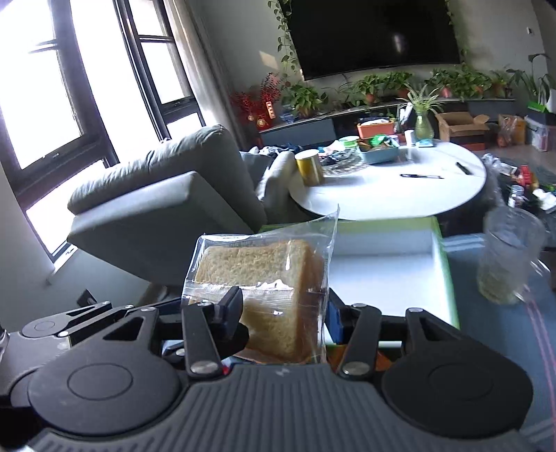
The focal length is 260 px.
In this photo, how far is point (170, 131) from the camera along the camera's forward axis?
177.7cm

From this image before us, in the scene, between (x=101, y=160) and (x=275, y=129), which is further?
(x=275, y=129)

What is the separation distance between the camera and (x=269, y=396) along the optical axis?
0.155 ft

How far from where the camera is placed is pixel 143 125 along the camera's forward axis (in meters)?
1.54

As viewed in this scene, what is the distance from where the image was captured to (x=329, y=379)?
0.05m

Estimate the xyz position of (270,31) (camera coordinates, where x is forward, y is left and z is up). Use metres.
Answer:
(1.864, 0.096, 1.854)

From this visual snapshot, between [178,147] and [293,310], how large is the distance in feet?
1.71

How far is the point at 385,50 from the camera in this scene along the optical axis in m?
1.76

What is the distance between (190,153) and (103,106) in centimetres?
125.2

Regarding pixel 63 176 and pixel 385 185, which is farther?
pixel 63 176

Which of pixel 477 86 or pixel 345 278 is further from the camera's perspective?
pixel 477 86

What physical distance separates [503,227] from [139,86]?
2066 mm

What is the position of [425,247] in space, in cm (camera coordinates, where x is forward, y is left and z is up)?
(34.7, -21.8, -2.3)

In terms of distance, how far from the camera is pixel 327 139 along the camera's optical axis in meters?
2.17

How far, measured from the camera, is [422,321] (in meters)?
0.08

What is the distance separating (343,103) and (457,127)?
3.424 feet

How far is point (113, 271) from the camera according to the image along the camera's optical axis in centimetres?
107.8

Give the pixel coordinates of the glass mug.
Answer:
(507,257)
